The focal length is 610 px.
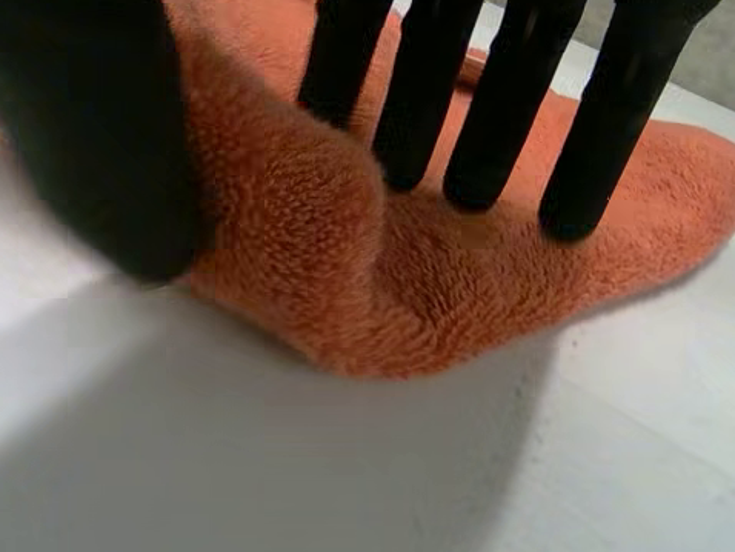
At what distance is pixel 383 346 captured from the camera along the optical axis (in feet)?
0.399

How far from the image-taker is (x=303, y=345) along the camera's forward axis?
0.115m

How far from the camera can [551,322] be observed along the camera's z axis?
154 millimetres

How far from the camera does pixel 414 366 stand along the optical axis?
126 millimetres

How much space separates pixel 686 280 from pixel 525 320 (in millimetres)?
89

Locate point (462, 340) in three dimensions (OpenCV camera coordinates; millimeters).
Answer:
(21, 14, 134)

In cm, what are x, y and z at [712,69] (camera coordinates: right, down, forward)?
(32.3, -19.3, 56.5)

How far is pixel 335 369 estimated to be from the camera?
11.9 cm

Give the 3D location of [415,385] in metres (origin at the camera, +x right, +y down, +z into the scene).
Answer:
(0.010, 0.022, 0.125)

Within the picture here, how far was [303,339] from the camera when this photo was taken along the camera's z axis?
11.4cm

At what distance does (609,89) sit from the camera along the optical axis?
0.120m

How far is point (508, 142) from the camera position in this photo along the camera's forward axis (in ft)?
0.452

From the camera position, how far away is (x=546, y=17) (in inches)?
4.97
